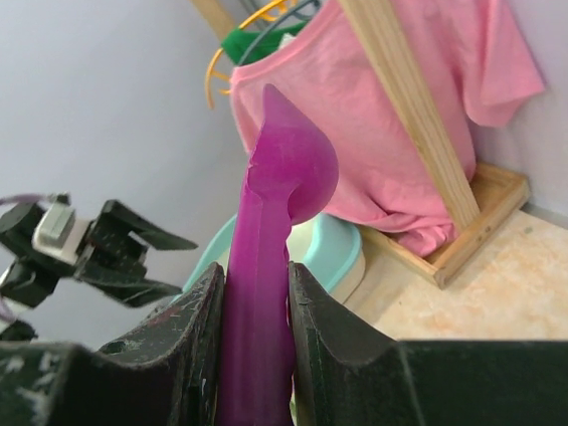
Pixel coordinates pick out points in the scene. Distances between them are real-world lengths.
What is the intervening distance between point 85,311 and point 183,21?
0.775 metres

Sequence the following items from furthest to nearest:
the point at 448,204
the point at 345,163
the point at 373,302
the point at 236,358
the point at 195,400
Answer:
1. the point at 373,302
2. the point at 345,163
3. the point at 448,204
4. the point at 236,358
5. the point at 195,400

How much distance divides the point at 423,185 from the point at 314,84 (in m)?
0.284

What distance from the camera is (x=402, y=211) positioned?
748 millimetres

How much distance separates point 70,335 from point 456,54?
1.093 m

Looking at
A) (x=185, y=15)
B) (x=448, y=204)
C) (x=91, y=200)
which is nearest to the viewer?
(x=448, y=204)

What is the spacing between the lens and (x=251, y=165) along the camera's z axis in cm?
18.3

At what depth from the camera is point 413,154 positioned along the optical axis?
0.645m

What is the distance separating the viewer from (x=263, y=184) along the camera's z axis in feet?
0.583

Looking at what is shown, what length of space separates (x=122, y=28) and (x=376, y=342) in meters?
0.923

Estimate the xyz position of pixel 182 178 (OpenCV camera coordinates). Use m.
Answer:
(-0.263, -0.090, 1.012)

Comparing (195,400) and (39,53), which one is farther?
(39,53)

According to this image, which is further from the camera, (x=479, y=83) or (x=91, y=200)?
(x=91, y=200)

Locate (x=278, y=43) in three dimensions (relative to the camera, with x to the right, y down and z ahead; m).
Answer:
(-0.007, -0.240, 0.558)

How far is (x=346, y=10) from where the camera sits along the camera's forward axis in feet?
1.407

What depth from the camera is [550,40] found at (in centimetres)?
45.8

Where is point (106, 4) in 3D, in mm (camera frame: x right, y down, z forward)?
(-363, -426, 788)

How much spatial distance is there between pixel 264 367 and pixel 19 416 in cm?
8.5

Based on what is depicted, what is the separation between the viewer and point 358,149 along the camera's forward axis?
677mm

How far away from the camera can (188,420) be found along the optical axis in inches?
2.59

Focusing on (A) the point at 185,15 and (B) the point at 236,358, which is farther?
(A) the point at 185,15

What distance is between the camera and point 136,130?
912 millimetres

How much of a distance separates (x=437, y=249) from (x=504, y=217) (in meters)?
0.123
